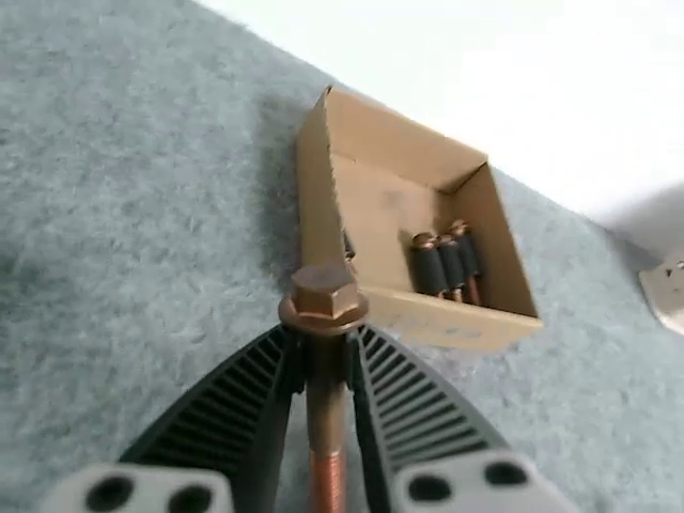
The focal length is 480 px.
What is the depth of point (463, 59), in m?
0.41
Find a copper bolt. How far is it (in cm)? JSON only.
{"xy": [326, 307], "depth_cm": 10.5}
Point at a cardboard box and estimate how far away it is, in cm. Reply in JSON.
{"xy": [383, 176], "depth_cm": 38.7}
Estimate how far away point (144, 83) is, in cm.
30.5
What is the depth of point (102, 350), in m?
0.21
